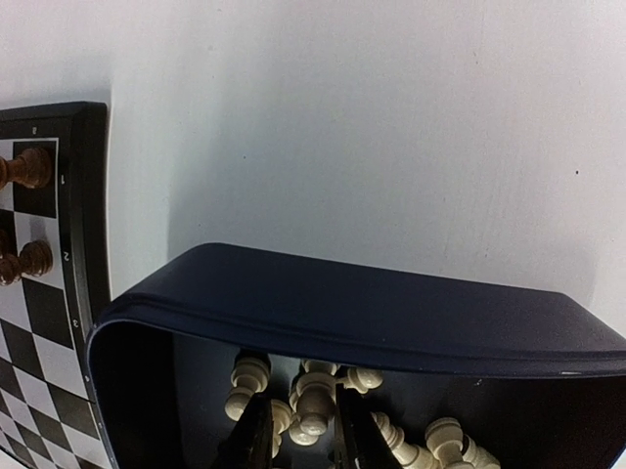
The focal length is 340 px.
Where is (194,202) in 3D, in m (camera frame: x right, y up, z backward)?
(-0.042, 0.012, -0.121)

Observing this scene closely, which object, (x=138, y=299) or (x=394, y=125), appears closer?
(x=138, y=299)

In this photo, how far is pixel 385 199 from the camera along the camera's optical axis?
11.5 cm

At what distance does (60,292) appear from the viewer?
0.393 feet

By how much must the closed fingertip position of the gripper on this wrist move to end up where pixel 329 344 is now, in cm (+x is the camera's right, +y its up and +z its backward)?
(0.5, 2.9, 2.6)

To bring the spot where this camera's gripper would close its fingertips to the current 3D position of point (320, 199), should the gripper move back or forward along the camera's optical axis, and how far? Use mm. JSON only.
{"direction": "forward", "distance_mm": 24}

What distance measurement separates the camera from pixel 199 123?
0.11 meters

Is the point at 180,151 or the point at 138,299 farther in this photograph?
the point at 180,151

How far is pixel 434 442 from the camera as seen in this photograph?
124 millimetres

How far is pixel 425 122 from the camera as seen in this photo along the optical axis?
10.7 cm

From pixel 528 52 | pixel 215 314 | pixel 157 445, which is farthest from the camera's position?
pixel 157 445

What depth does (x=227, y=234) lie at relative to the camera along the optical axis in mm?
123

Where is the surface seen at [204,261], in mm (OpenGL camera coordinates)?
(-32, -8, -102)

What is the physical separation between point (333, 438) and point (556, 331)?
110 millimetres

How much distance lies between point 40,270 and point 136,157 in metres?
0.07

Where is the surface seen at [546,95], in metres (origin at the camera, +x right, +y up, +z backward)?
(0.093, 0.054, -0.099)

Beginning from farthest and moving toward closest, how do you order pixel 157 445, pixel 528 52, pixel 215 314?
pixel 157 445 > pixel 528 52 > pixel 215 314

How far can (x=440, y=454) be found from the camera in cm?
11.8

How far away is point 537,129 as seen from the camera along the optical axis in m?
0.10

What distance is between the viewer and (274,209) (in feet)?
0.39

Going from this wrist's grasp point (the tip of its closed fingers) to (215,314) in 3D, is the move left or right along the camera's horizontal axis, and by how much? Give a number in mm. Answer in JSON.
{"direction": "left", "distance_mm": 19}

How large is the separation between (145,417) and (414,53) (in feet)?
0.55

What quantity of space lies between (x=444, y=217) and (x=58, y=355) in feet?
0.61

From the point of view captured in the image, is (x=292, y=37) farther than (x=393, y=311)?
Yes

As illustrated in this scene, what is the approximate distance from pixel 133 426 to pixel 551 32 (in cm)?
22.0

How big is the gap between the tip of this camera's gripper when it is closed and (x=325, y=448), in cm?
7.2

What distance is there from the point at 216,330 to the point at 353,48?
0.325 ft
